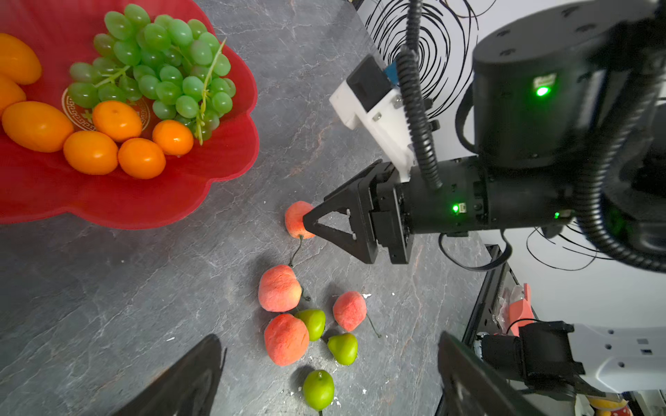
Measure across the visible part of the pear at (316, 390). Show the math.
Real span ≈ 3.2 cm
Edge pixels: (302, 390), (334, 390)
Apparent span = 334 - 302 = 32 px
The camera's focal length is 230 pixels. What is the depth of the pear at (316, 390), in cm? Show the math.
Depth = focal length × real span / apparent span = 230 × 3.2 / 32 = 23.0 cm
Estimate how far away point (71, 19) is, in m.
0.21
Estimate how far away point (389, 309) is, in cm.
34.3
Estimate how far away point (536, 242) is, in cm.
57.3
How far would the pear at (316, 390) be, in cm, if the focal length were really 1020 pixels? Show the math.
Depth = focal length × real span / apparent span = 1020 × 3.2 / 32 = 102.0 cm
